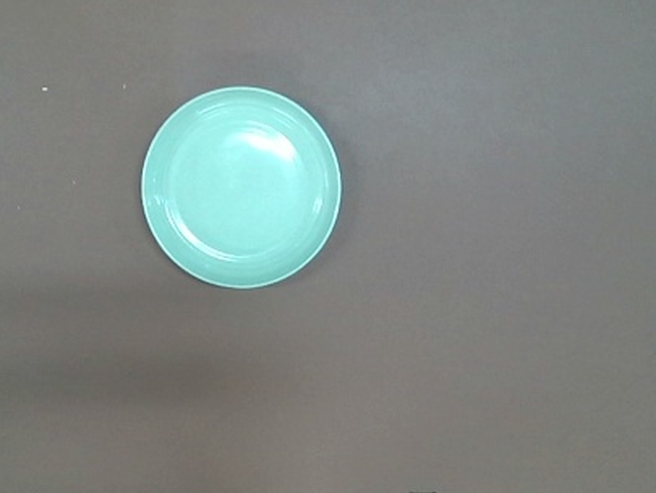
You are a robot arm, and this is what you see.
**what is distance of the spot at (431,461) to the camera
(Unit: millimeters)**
690 millimeters.

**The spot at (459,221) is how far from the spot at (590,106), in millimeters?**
170 millimeters.

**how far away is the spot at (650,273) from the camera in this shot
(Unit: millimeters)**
683 millimeters.

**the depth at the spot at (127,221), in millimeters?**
639 millimeters.

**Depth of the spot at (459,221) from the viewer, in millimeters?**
663 millimeters.

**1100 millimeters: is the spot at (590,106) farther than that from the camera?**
No.

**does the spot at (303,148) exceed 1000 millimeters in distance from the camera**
No.

